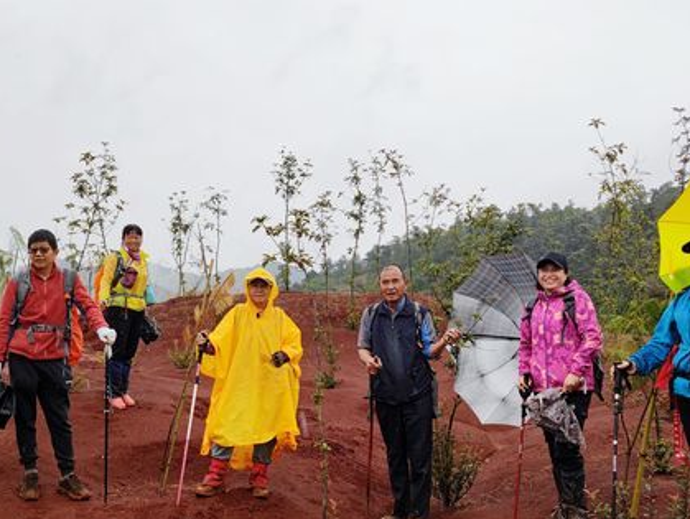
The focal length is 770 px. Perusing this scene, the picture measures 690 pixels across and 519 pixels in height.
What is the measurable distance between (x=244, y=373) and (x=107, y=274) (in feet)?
7.82

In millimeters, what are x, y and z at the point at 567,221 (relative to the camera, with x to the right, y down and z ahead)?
(7887, -1296, 28492)

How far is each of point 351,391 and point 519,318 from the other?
5.55m

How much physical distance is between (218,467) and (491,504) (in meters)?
2.22

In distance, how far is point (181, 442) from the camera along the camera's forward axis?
6985mm

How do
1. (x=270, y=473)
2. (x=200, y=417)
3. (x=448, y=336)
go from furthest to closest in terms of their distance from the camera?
(x=200, y=417), (x=270, y=473), (x=448, y=336)

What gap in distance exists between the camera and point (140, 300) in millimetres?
7486

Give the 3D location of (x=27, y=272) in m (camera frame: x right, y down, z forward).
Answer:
(-2.26, 0.10, 5.36)

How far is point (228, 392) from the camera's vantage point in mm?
5614

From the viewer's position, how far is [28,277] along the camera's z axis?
534 cm

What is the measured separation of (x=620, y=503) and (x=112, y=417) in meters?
4.73

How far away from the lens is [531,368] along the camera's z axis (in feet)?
16.9

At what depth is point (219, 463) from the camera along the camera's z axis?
18.8 ft

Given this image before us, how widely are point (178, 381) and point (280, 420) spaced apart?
204 inches

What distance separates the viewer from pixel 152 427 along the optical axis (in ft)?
23.9

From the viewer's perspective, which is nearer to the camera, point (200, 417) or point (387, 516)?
point (387, 516)

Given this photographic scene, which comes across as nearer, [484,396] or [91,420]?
[484,396]

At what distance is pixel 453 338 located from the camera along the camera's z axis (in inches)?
216

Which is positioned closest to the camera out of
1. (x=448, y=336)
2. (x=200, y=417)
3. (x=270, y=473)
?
(x=448, y=336)

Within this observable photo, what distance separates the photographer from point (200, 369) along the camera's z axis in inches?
224

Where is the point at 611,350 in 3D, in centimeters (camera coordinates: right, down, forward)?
(275, 96, 822)

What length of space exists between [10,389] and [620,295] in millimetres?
8976

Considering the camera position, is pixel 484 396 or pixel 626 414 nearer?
pixel 484 396
